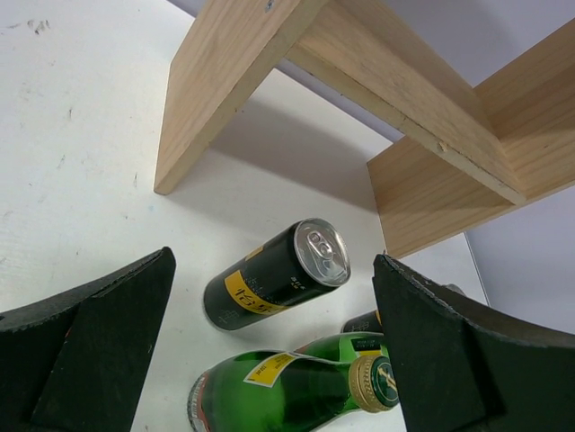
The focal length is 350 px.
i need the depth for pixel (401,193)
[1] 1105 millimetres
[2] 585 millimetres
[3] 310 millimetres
2
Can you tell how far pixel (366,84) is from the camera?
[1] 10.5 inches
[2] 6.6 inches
1
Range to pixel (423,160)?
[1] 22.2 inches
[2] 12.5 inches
1
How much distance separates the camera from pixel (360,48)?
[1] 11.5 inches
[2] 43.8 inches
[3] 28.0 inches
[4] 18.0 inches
1
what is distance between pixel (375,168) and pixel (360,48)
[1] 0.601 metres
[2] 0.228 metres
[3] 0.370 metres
3
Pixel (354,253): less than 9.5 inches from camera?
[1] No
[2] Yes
1
